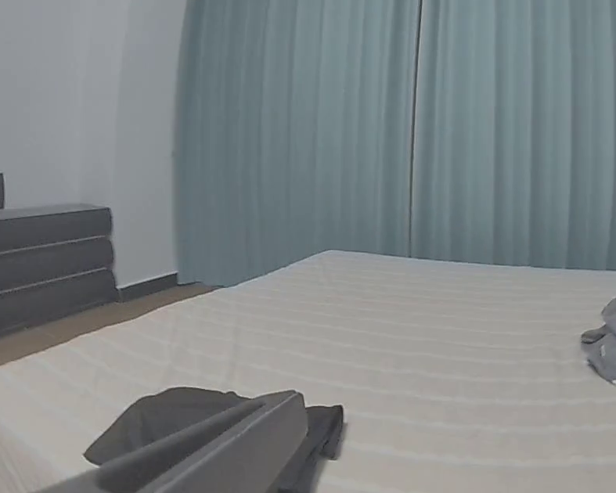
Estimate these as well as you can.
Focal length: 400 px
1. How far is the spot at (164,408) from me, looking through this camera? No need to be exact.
~26 inches.
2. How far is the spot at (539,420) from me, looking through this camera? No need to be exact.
~21 inches.
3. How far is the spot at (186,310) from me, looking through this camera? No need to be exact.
~46 inches.
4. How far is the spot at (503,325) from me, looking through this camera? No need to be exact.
~36 inches.
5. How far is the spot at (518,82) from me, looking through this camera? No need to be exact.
~63 inches.
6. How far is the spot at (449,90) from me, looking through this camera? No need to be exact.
~70 inches.
